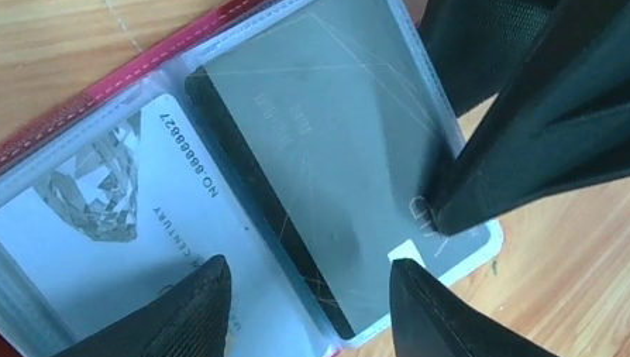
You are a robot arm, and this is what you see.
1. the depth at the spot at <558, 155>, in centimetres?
about 16.1cm
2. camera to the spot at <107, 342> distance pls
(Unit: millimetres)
about 91mm
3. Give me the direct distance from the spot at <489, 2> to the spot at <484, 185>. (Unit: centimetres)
about 5.4cm
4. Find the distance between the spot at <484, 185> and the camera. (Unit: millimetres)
about 160mm
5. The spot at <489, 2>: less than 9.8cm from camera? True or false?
false
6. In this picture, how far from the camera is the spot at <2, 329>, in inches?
about 4.6in
